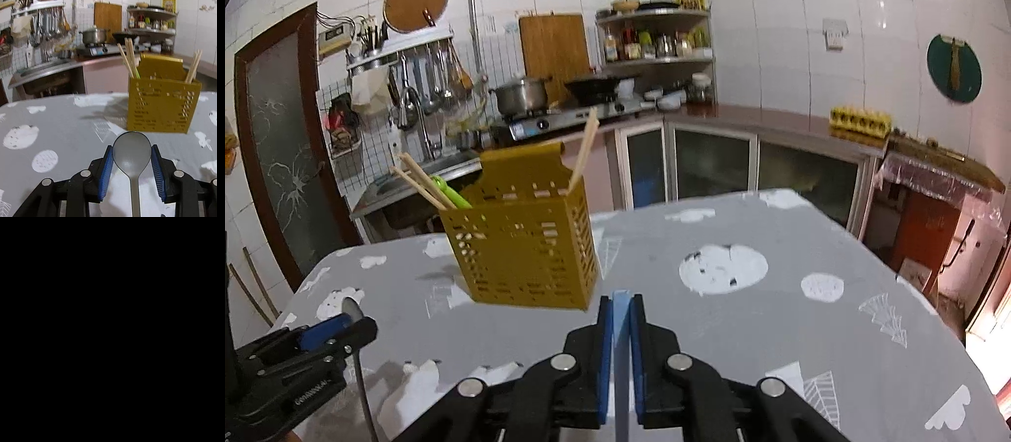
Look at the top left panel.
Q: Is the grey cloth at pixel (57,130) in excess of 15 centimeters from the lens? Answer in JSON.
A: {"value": true}
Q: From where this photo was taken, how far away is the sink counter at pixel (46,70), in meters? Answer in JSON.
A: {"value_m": 0.875}
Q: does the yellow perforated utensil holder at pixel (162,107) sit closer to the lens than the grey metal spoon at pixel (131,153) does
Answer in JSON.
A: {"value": false}
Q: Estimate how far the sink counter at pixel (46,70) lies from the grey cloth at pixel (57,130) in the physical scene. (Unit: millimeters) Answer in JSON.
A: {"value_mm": 734}
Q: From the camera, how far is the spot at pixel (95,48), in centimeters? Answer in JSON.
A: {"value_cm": 108.8}
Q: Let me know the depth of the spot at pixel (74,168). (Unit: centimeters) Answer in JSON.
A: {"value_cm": 22.0}
